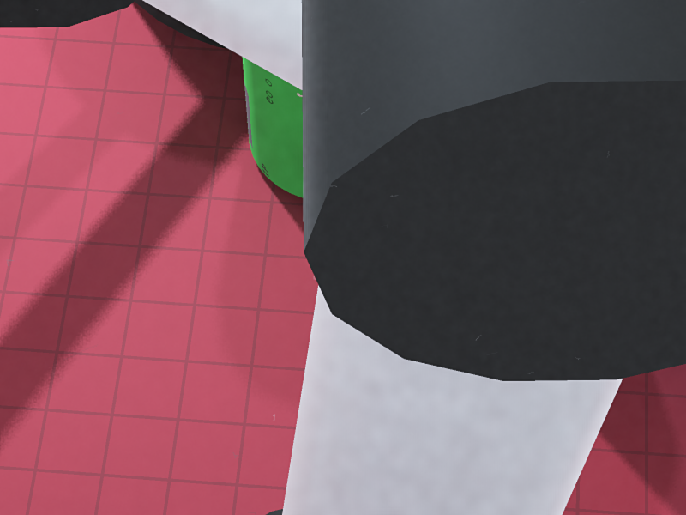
Which one is closer up, pixel (490,279) or pixel (304,323)? Answer: Comparing how far pixel (490,279) and pixel (304,323) are from the camera, the nearer is pixel (490,279).
What's the camera depth reading for pixel (682,366)? Answer: Judging by eye, pixel (682,366) is 872 mm from the camera.
Pixel (326,108) to pixel (301,98), how far? Answer: A straight line from pixel (326,108) to pixel (301,98) would be 545 mm long.
Report the depth difference of pixel (299,167) with respect to pixel (326,108). Answer: Seen from the camera, pixel (299,167) lies further off than pixel (326,108) by about 589 mm.
what depth is pixel (94,441) at Answer: The distance from the camera to pixel (94,441) is 854 mm.
